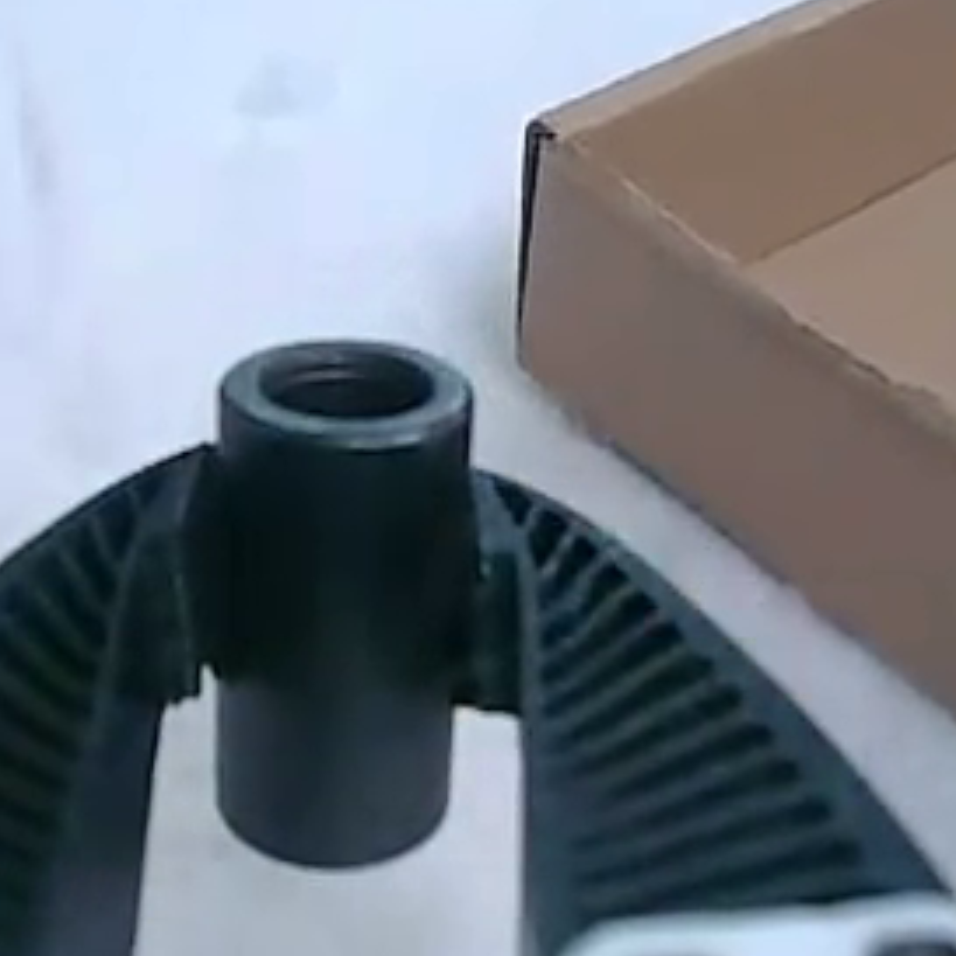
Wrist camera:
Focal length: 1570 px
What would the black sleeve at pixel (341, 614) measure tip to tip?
Roughly 4.2 cm at its longest.
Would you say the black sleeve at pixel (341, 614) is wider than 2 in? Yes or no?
No
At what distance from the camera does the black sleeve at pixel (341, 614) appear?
I'd estimate 11.9 cm.
